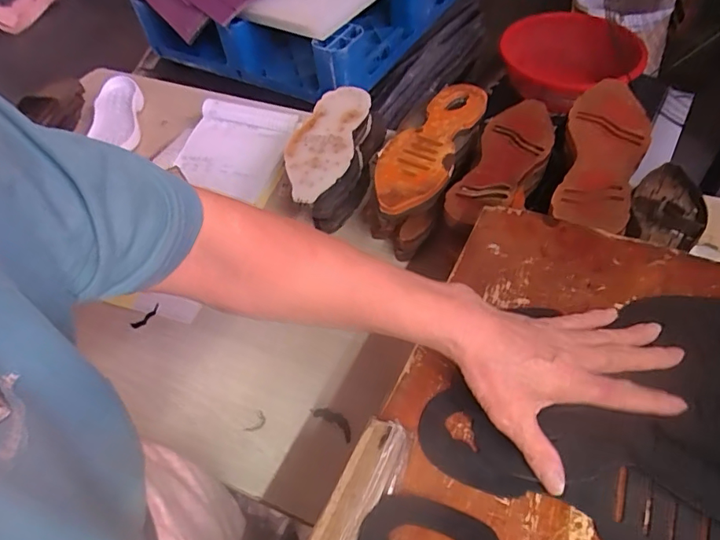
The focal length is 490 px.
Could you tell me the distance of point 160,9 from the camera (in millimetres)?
1113

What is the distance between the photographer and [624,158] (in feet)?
2.082

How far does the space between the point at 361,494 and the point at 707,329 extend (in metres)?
0.311

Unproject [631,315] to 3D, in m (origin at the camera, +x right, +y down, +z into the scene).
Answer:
(0.239, 0.040, 0.414)

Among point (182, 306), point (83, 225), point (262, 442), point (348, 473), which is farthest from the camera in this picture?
point (182, 306)

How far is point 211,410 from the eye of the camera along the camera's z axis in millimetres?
627

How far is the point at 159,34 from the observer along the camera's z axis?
124.4 cm

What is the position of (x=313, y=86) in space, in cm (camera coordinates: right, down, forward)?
(-10.6, -42.3, 113.9)

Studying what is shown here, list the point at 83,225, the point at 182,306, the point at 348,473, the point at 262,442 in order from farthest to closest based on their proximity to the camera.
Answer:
1. the point at 182,306
2. the point at 262,442
3. the point at 348,473
4. the point at 83,225

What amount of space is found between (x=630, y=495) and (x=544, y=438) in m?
0.072

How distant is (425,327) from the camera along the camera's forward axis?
0.356 meters

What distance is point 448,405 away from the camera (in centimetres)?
40.4

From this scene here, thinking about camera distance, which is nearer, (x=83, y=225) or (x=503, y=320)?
(x=83, y=225)

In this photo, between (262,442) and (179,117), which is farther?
(179,117)

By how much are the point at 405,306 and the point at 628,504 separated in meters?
0.212

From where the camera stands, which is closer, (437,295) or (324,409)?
(437,295)

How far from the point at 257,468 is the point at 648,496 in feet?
1.353

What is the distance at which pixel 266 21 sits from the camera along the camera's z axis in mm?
1084

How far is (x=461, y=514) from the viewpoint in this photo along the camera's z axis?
13.75 inches

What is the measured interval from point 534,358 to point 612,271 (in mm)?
164

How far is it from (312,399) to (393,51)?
35.59 inches

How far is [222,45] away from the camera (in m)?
1.165

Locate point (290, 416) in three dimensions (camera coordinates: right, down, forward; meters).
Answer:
(-0.085, 0.182, 0.614)
